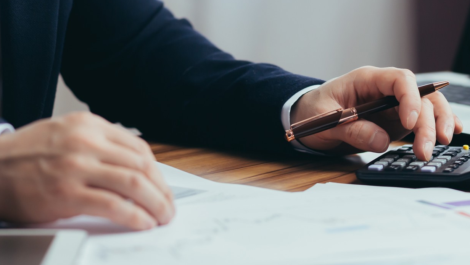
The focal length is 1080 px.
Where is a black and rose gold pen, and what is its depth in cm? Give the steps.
Position in the image: (351, 113)
Endpoints: (285, 135), (449, 82)
Span in pixels = √((449 − 285)² + (135 − 82)²) = 172 px
Physical span ≈ 14.2 cm
Distance from the camera = focal length × physical span / span in pixels = 1080 × 14.2 / 172 = 89.2 cm
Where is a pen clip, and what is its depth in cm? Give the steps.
Position in the image: (314, 118)
Endpoints: (290, 127), (342, 108)
Span in pixels = √((342 − 290)² + (127 − 108)²) = 55 px
Physical span ≈ 4.6 cm
Distance from the camera = focal length × physical span / span in pixels = 1080 × 4.6 / 55 = 90.3 cm
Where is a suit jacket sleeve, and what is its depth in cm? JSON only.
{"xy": [161, 59], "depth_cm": 106.2}
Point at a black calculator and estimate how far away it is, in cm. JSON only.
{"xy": [451, 164], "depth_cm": 82.5}
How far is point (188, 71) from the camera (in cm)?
103.5
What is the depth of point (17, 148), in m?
0.705
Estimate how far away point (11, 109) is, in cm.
100.2
